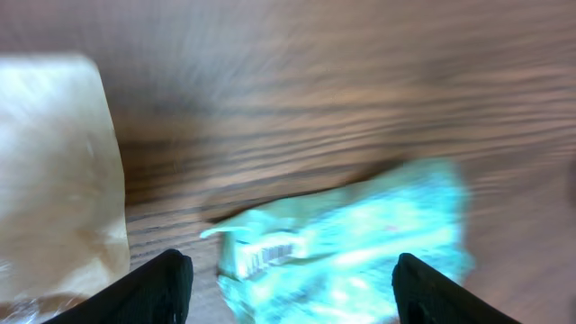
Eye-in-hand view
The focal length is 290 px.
* **the surface at (123, 115) z-depth:** 10.8 cm
* **sensor-to-surface at (551, 18) distance:** 19.1 cm
* **the surface at (492, 170) behind the surface at (391, 238) (depth):** 5.8 cm
* **the surface at (483, 184) depth from viewpoint:** 19.1 cm
* **measured depth of the surface at (277, 236):** 11.8 cm
* **the surface at (32, 154) camera depth:** 10.0 cm
